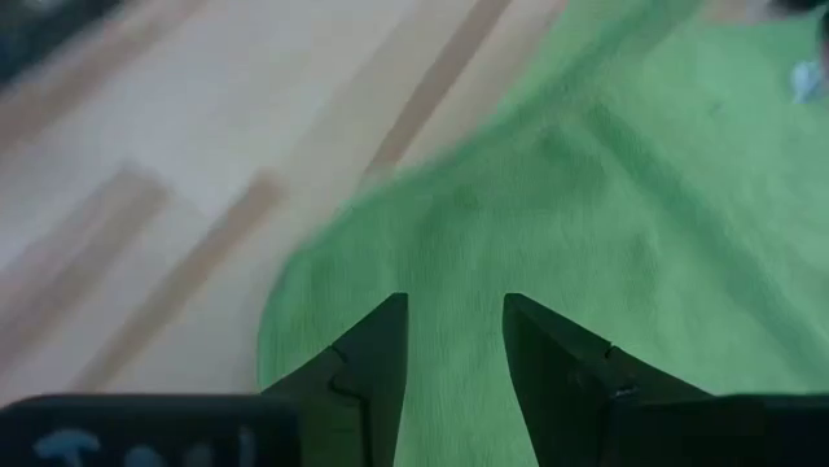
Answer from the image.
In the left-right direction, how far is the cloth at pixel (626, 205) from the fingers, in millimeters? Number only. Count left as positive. -96
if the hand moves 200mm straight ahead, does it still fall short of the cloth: No.
